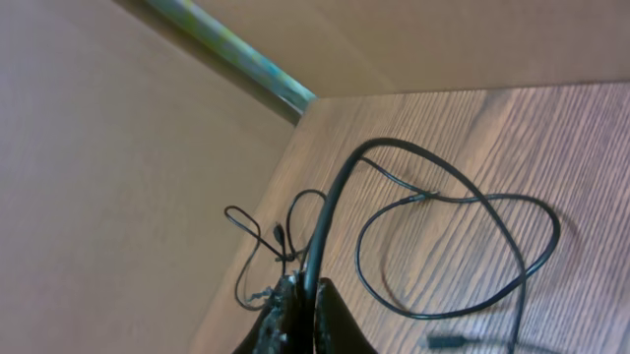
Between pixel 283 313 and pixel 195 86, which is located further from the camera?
pixel 195 86

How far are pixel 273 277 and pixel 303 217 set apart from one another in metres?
0.109

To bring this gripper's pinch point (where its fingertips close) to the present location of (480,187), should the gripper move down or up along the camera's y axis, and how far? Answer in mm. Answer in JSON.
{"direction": "up", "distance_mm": 22}

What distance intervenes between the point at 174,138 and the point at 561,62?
532 millimetres

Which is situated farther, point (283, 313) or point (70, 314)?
point (70, 314)

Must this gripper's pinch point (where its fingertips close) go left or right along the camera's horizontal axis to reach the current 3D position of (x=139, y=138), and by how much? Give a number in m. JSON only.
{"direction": "left", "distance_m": 0.281}

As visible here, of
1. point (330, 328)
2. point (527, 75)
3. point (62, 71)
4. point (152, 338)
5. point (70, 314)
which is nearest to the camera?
point (330, 328)

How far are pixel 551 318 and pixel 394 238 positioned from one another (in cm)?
16.8

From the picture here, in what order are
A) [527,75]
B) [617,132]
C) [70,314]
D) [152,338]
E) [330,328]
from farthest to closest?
[152,338]
[70,314]
[527,75]
[617,132]
[330,328]

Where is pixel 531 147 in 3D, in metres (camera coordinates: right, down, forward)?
(0.218, -0.027, 0.315)

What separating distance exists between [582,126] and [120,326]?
70.5 cm

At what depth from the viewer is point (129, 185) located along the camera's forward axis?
521 mm

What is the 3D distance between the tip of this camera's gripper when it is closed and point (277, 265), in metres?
0.449

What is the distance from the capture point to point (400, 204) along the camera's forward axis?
400 millimetres

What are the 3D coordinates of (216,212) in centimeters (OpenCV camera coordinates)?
(-18.3, 7.2, 60.9)

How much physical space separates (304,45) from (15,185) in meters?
0.458

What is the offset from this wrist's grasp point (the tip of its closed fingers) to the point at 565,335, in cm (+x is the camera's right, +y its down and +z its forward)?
(19.2, 8.7, 14.4)

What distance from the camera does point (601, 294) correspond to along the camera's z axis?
0.771 feet

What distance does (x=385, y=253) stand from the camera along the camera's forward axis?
15.18 inches

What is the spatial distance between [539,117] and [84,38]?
59.8cm

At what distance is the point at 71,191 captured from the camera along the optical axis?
0.479m

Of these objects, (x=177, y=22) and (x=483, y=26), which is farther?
(x=177, y=22)

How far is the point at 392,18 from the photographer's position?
1.095 feet

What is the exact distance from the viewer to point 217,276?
24.89 inches

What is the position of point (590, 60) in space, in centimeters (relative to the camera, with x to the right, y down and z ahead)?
(23.7, -9.8, 27.0)

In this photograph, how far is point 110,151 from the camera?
49.8cm

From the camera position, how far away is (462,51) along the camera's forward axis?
33.1 cm
